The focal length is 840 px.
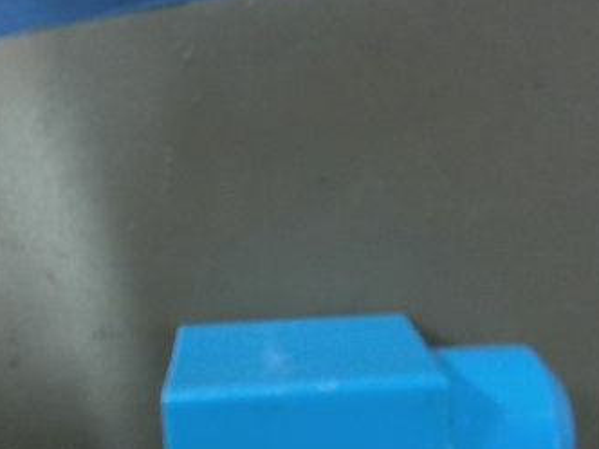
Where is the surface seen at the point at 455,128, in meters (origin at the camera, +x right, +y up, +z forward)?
(0.025, 0.015, 0.133)

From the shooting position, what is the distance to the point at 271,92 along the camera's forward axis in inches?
5.14

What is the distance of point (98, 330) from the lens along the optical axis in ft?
0.45

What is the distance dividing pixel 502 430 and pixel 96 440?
0.07 m

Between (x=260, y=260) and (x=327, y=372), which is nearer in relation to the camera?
(x=327, y=372)

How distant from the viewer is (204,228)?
0.13 m

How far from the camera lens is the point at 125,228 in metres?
0.13

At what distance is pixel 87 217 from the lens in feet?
0.43

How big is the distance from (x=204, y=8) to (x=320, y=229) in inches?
1.50

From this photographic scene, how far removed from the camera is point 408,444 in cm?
10.6

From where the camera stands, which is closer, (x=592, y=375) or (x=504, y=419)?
(x=504, y=419)

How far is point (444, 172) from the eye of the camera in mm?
134

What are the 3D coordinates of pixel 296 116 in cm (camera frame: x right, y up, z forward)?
(0.0, 1.7, 13.1)

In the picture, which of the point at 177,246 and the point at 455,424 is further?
the point at 177,246

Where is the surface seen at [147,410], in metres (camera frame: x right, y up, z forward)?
(-0.025, -0.031, 0.138)

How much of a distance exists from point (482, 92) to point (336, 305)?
0.04 meters

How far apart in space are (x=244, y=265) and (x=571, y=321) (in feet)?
0.18

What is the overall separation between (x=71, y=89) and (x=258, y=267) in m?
0.04

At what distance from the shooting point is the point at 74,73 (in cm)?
12.9

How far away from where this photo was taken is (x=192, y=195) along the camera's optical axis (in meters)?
0.13

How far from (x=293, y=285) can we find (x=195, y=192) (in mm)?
22
